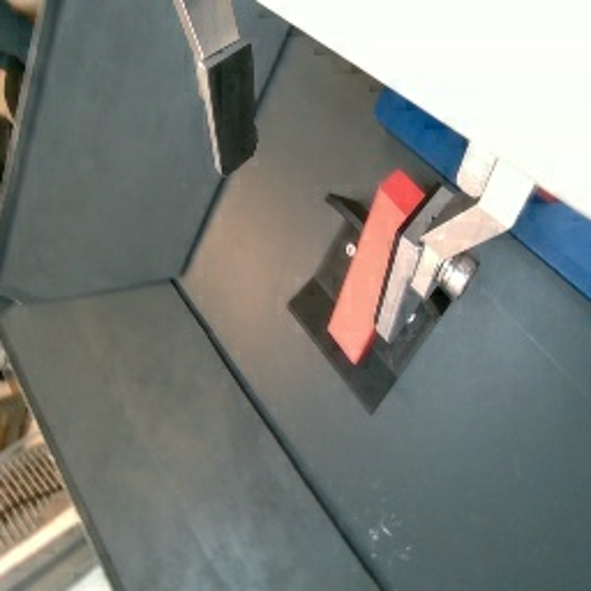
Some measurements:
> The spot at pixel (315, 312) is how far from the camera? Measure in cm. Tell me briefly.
Around 37.9 cm.
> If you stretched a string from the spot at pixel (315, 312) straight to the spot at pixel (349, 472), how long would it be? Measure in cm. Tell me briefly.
Just about 14.2 cm.
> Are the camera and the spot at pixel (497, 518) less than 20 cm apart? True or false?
False
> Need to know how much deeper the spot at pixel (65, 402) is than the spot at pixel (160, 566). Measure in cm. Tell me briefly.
Approximately 5.8 cm.
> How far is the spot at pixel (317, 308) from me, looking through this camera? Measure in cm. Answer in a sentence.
I'd estimate 38.2 cm.
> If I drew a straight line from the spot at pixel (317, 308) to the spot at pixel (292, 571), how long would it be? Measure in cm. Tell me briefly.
Just about 21.6 cm.
